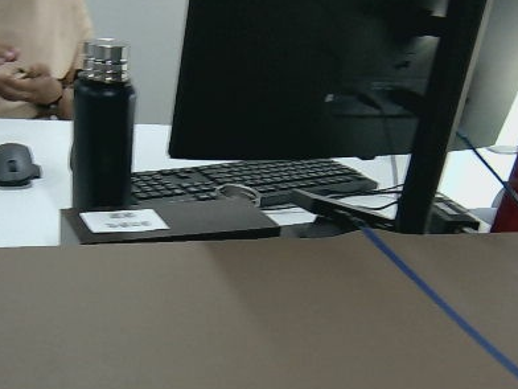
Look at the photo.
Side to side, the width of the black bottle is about 59mm.
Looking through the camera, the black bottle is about 588mm away.
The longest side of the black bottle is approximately 165mm.
